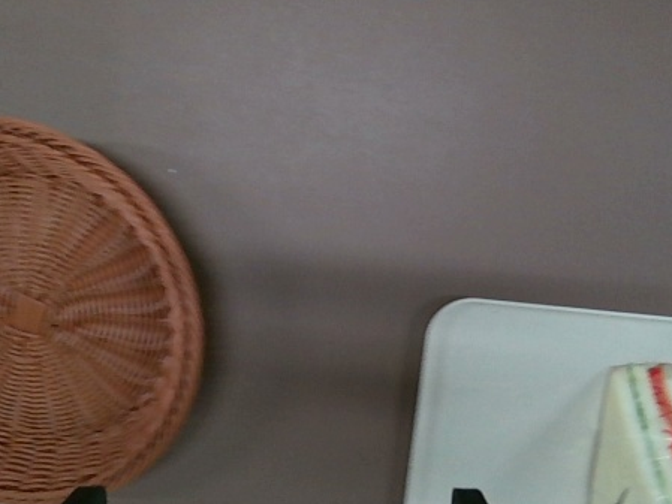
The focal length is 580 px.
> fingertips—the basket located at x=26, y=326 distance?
Approximately 38.0 centimetres.
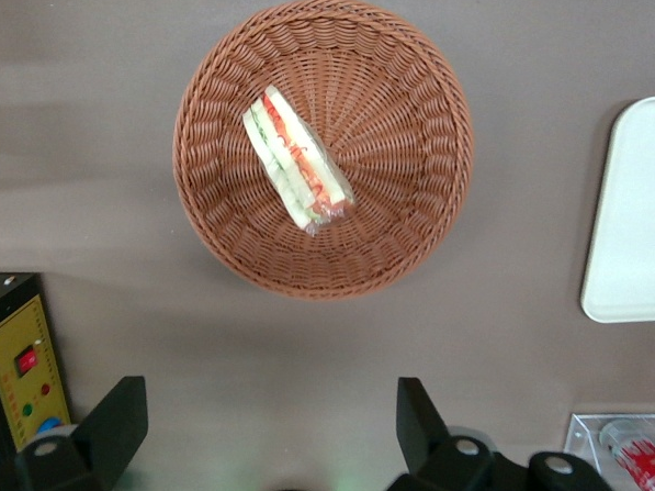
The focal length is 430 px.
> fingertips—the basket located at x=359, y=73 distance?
Approximately 35.2 centimetres.
